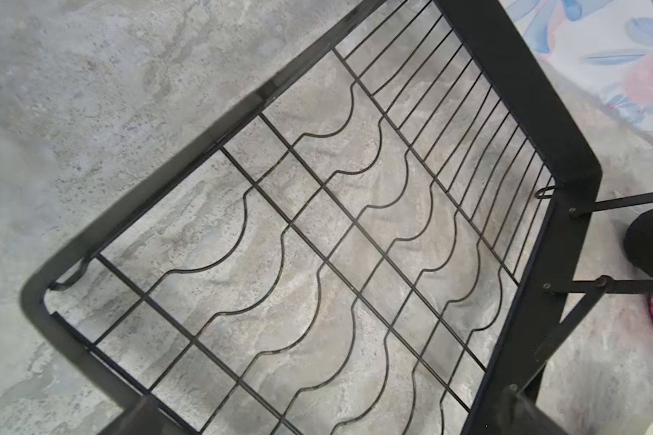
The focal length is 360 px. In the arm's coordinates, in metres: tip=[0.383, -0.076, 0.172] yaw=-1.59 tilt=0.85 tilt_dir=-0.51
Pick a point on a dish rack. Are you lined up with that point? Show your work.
Dish rack: at (318, 291)
Spot straight below the gripper: (217, 351)
Error right in the picture ~ 0.069 m
Error up in the picture ~ 0.036 m
Picture right, in the arm's axes = (cos(yaw), sin(yaw)) = (cos(-1.59), sin(-1.59)) = (-0.019, -1.000)
Picture up, in the arm's axes = (-sin(yaw), cos(yaw)) = (1.000, -0.019)
Move = error right * picture right + error up * picture up = 0.069 * (-0.019, -1.000) + 0.036 * (1.000, -0.019) = (0.035, -0.070) m
Goal = tip + move = (0.383, -0.076) + (0.035, -0.070) = (0.418, -0.146) m
Length of the move = sqrt(0.035**2 + (-0.070)**2) = 0.078 m
Lined up (within 0.02 m)? 0.078 >= 0.02, so no
